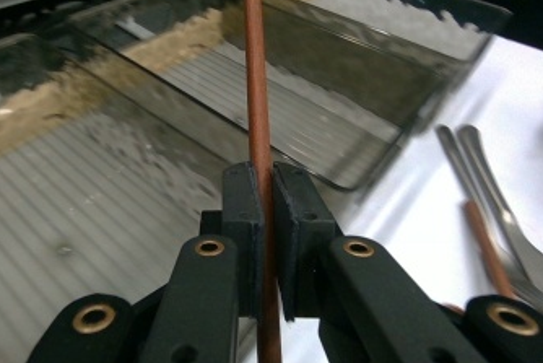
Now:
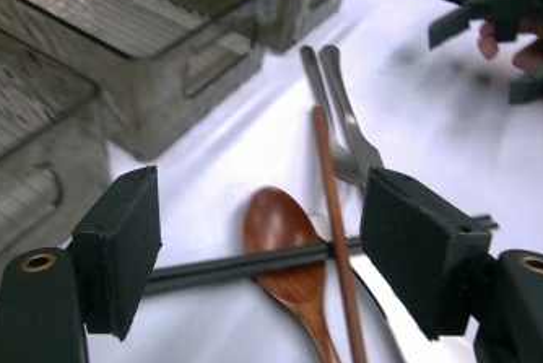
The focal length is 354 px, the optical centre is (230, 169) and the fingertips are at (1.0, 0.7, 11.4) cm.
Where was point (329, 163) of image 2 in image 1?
[499, 272]
